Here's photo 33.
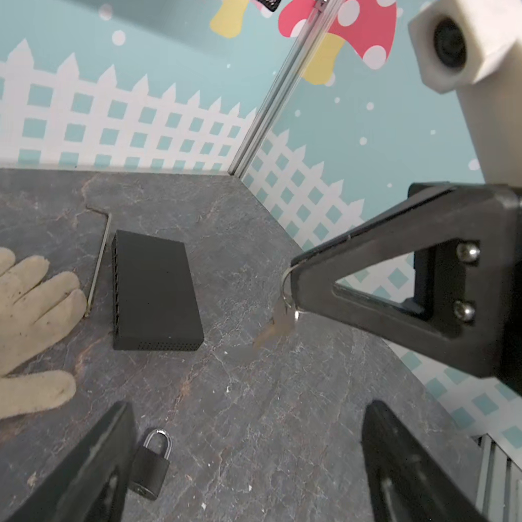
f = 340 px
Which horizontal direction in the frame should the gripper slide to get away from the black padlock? right
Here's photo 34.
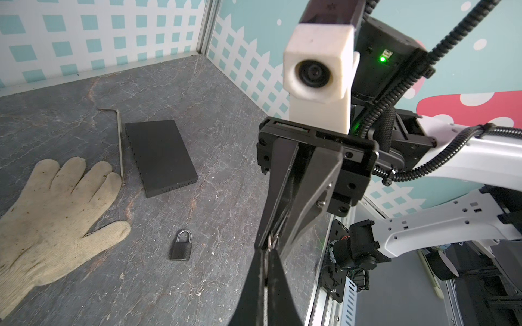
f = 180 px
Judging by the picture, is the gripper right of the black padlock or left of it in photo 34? right
